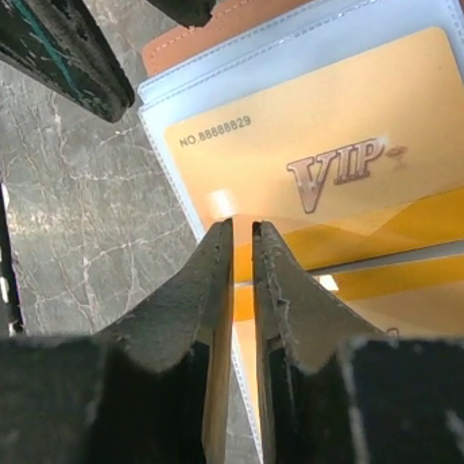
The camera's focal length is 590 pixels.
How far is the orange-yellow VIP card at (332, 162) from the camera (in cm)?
16.1
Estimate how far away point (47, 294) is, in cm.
23.7
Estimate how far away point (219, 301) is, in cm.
9.2
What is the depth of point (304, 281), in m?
0.102
